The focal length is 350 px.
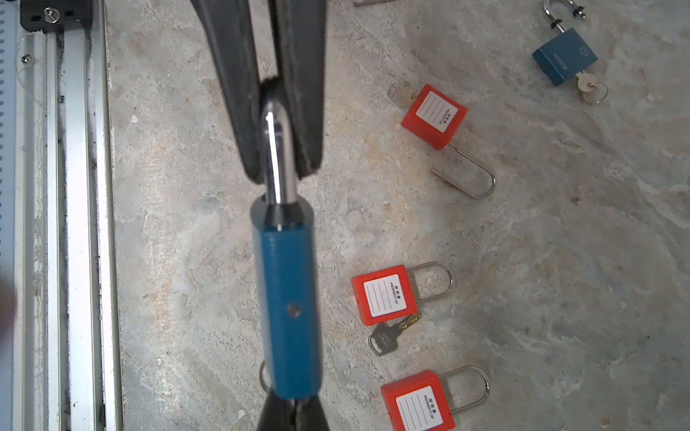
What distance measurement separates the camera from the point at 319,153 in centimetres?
7.3

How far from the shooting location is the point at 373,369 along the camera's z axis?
32.2cm

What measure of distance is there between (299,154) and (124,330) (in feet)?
1.019

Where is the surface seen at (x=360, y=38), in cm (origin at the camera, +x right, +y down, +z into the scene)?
(1.2, -17.2, 37.1)

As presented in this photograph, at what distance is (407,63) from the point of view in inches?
14.72

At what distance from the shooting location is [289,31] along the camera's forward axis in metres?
0.063

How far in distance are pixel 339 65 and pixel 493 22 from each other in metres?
0.167

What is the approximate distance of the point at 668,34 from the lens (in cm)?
42.0

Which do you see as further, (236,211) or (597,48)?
(597,48)

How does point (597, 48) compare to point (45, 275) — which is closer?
point (45, 275)

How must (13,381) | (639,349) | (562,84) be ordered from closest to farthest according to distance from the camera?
(13,381) < (639,349) < (562,84)

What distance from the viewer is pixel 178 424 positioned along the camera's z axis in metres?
0.290

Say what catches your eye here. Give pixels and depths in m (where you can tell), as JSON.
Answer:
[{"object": "key ring", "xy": [261, 379]}, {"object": "blue padlock", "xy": [288, 308], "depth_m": 0.070}]

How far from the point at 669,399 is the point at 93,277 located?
0.511 m

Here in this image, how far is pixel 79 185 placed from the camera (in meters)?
0.302

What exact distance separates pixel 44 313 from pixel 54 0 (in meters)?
0.297

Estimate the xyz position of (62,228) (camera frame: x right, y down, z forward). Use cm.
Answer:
(-27.1, 1.2, 29.7)

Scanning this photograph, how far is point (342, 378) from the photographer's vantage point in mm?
317
